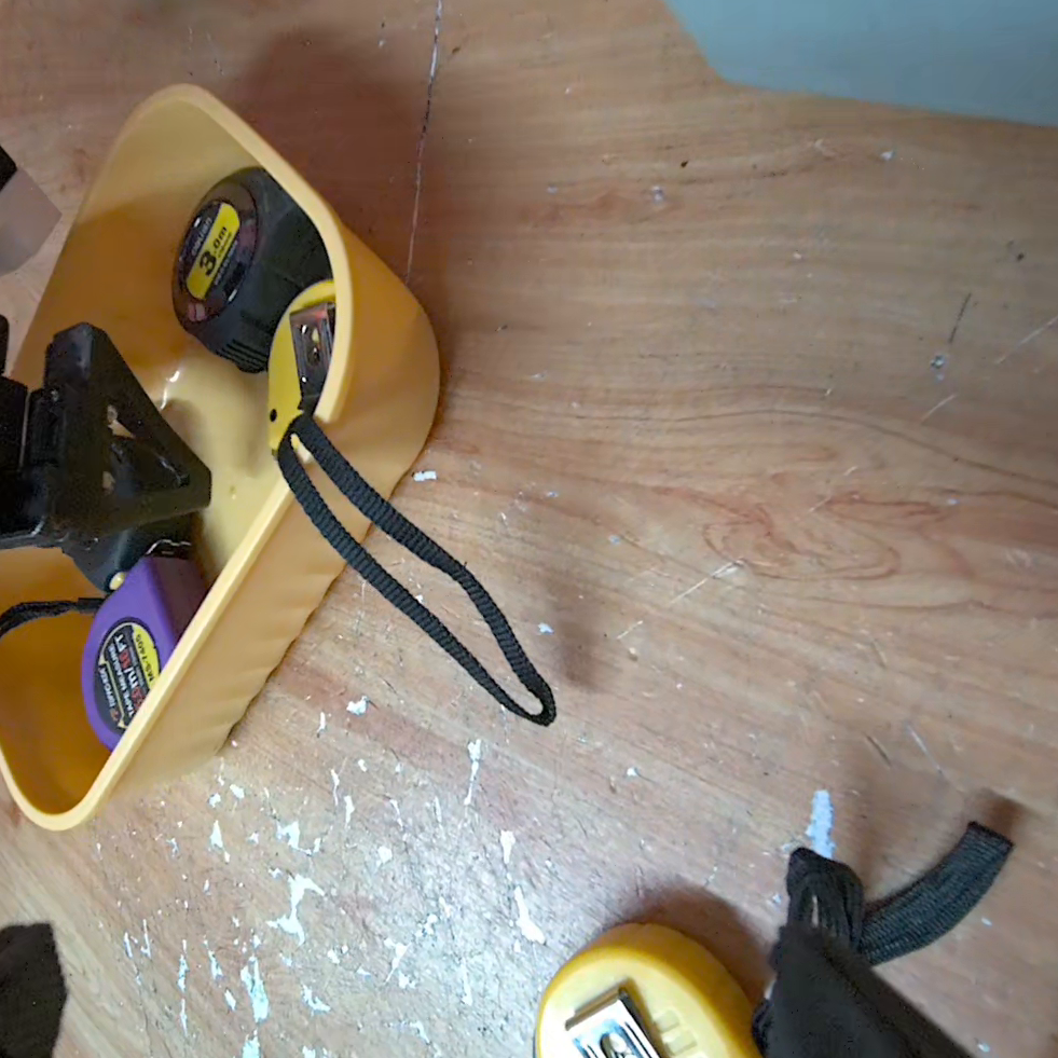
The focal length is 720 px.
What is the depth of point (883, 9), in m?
0.137
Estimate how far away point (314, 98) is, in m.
0.304
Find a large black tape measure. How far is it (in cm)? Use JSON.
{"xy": [248, 258], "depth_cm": 26.7}
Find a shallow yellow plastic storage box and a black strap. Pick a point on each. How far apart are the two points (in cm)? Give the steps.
Shallow yellow plastic storage box: pixel (270, 563), depth ≈ 23.1 cm
Black strap: pixel (378, 509), depth ≈ 19.9 cm
Offset in the image plane ≈ 3.9 cm
Depth offset = 23.1 − 19.9 = 3.2 cm
Straight-line distance = √(offset in the image plane² + depth offset²) = √(3.9² + 3.2²) = 5.0 cm
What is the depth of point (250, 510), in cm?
31.0
